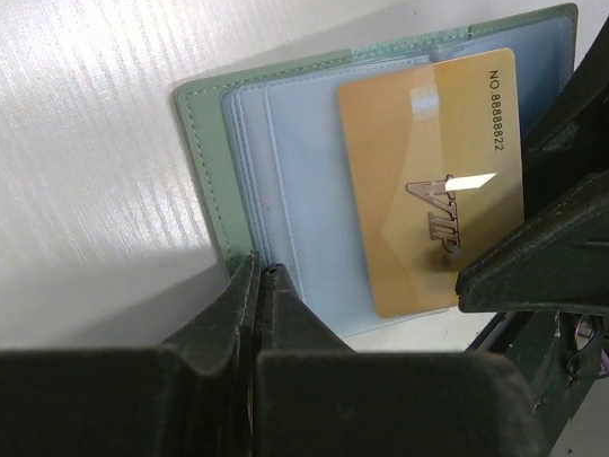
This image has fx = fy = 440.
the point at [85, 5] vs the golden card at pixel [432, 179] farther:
golden card at pixel [432, 179]
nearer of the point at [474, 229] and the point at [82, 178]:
point at [82, 178]
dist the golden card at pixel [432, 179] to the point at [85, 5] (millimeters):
109
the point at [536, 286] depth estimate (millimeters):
133
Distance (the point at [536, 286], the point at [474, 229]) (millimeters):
24
